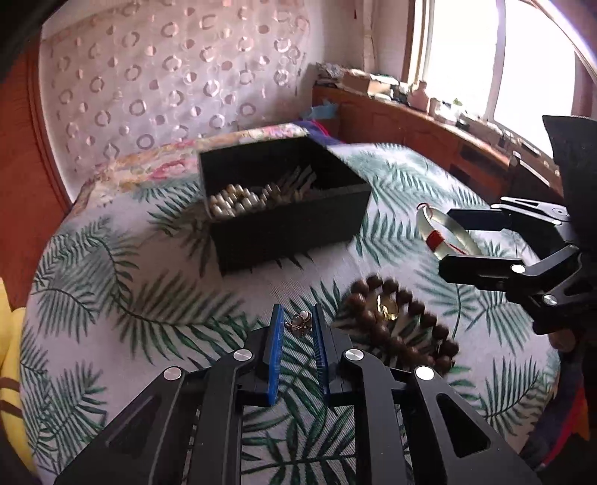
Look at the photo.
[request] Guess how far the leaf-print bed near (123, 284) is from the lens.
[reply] 159 mm
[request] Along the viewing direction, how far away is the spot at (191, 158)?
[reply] 982 mm
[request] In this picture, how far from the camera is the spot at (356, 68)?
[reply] 1543 mm
